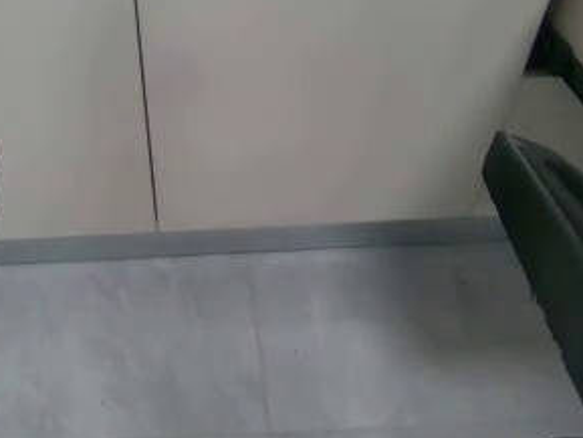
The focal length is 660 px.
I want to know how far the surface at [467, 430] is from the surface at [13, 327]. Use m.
Close to 0.574 meters.

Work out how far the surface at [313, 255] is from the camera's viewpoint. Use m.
I'd estimate 0.984 meters.

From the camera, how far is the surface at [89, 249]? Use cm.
Close to 91.6 centimeters.

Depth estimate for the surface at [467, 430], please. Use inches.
Approximately 31.5 inches.

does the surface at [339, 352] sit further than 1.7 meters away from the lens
no

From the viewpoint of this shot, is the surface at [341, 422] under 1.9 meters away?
yes

